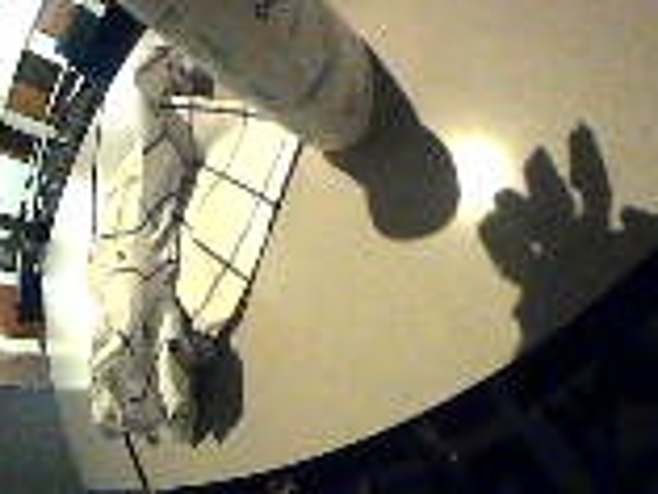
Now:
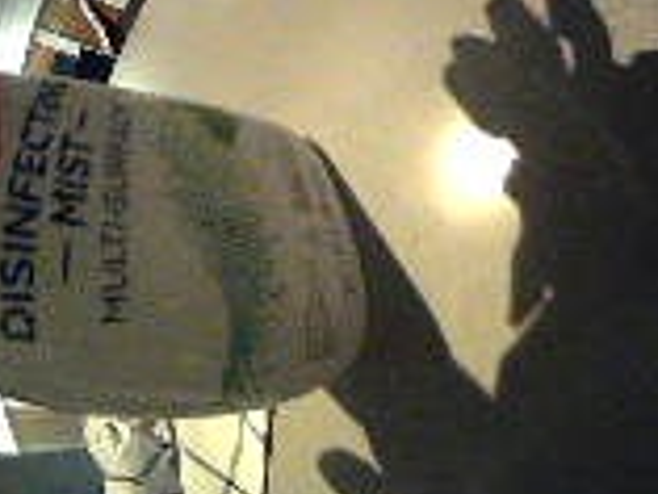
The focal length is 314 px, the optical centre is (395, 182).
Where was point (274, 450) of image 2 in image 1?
[278, 217]
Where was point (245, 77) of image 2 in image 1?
hidden
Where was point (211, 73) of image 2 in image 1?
hidden
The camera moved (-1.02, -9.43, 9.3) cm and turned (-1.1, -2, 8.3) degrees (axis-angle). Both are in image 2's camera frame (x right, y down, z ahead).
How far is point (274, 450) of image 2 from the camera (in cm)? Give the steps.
Match in image 1: (278, 217)
Lens distortion: too large to triangulate
Depth: about 11.1 cm
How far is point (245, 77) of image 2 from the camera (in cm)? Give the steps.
Match in image 1: hidden, so can't triangulate
Depth: about 16.6 cm
